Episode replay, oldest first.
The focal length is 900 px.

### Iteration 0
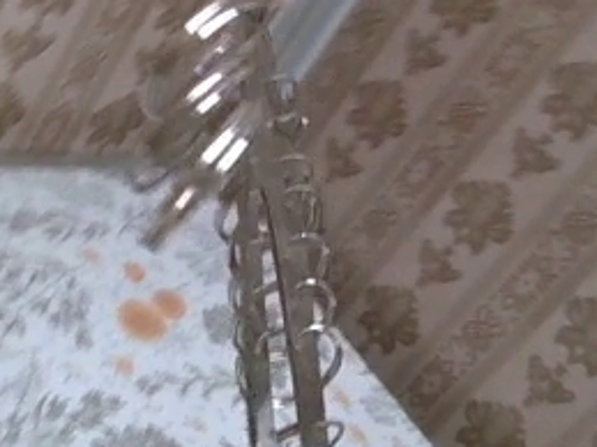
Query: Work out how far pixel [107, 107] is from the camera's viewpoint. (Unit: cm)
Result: The depth is 82.0 cm.
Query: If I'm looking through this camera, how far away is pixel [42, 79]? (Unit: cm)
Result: It's about 73.4 cm away.

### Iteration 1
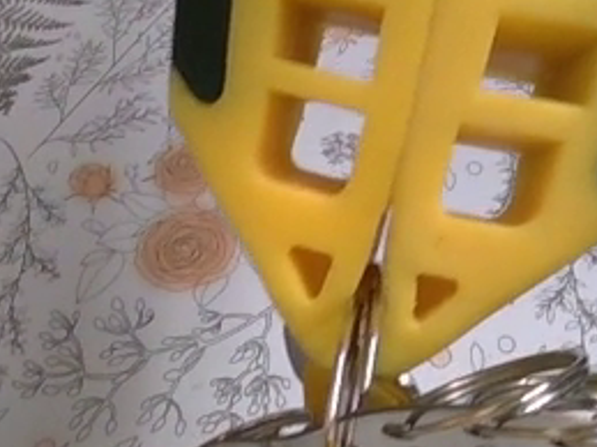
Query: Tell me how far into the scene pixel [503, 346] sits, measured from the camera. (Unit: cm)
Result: Close to 30.3 cm.
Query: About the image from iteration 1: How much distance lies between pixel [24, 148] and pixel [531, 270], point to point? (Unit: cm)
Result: Approximately 32.2 cm.
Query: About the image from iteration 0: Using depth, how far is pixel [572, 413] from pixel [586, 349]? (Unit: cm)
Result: I get 5.6 cm.
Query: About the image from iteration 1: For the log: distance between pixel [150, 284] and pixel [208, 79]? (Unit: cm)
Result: Around 24.4 cm, point to point.
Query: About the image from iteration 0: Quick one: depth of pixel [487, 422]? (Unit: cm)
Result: Close to 81.2 cm.
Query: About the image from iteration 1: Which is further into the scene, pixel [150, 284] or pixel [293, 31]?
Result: The farther one is pixel [150, 284].
